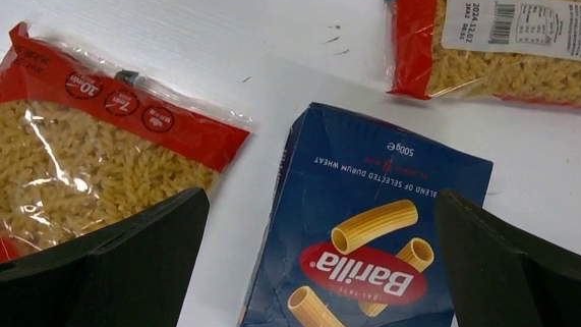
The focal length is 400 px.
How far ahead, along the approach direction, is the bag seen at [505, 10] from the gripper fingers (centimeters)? 20.3
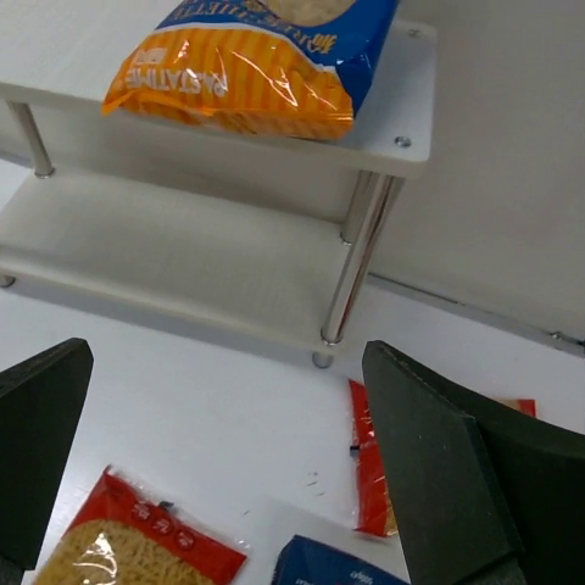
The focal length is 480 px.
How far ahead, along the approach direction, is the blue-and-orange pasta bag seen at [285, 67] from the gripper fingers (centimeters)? 19.8
